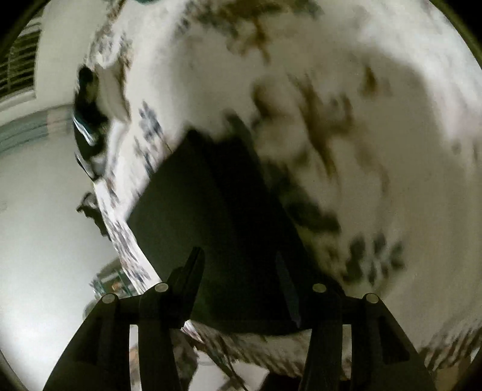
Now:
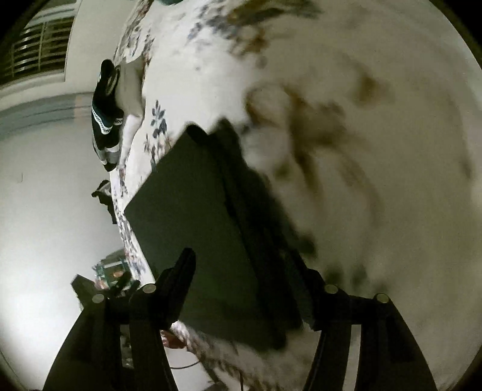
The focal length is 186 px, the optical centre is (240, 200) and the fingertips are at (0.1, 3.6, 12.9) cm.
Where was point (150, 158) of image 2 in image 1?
[144, 161]
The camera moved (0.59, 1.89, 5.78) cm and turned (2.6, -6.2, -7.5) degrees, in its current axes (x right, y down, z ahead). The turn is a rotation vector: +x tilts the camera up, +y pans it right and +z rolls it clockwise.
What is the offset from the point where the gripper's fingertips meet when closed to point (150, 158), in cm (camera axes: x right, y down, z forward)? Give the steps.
Same point in image 1: (144, 161)
Lens distortion: too large to triangulate
Depth ≈ 30.1 cm
Right of the camera ≈ -16.3 cm
Down from the camera ≈ -7.7 cm
From the fingertips = (right, down, depth) - fingertips = (-16.3, -7.7, 30.1) - (0.1, 3.6, 12.9) = (-16.4, -11.3, 17.2) cm
Is that point where the fingertips would close? no
